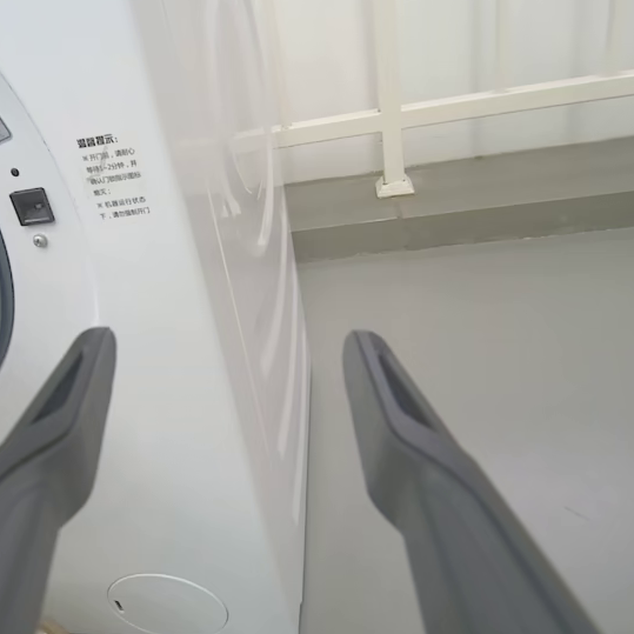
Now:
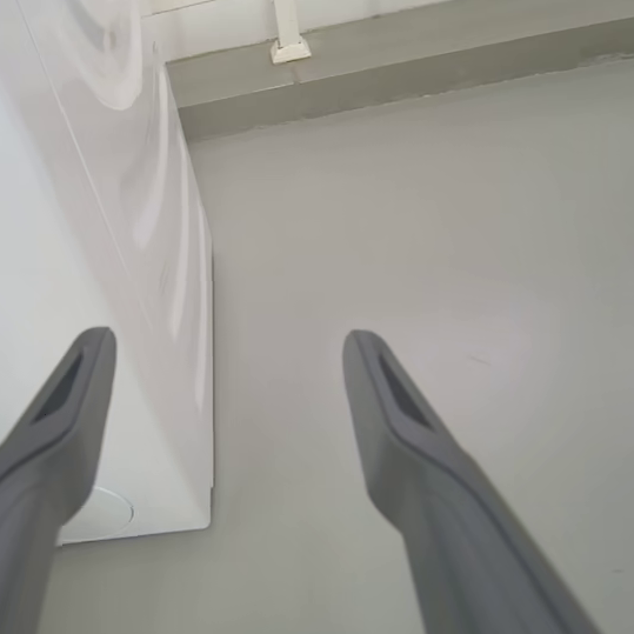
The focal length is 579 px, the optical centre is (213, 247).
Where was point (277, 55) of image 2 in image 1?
[381, 190]
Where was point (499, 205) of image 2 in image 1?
[599, 356]
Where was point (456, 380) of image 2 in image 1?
[549, 531]
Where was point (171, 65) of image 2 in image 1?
[282, 190]
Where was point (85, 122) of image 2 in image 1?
[237, 278]
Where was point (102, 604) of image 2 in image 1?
out of view
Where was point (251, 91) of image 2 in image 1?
[355, 221]
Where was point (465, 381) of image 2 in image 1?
[558, 533]
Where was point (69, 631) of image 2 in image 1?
out of view
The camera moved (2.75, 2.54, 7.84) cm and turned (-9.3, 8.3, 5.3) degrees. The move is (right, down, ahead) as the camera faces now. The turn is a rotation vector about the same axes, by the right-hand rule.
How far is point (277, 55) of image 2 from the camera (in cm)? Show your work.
Same point in image 1: (381, 190)
Lens distortion: small
Without the rotation = (381, 190) rotated by (9.3, -8.3, -5.3) degrees = (287, 84)
Disparity in y = 84 − 55 = 29 px
Pixels from centre = 84 − 247 = -163 px
Depth = (focal length × move down − pixels from centre × move ahead) ÷ disparity = (579 × 2.54 − (-163) × 7.84) ÷ 29 = (1470.66 − (-1277.92)) ÷ 29 = 2748.58 ÷ 29 = 94.8 cm
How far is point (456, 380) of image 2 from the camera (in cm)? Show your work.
Same point in image 1: (549, 531)
Lens distortion: too large to triangulate
Depth ≈ 53.9 cm
